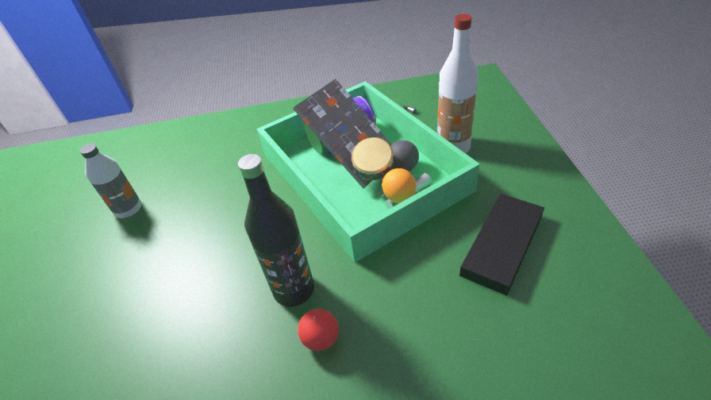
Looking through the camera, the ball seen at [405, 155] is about 93.7 centimetres away.
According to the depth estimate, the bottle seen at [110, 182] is 91.0 centimetres from the camera.
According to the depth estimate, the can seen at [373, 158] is 89.4 centimetres from the camera.
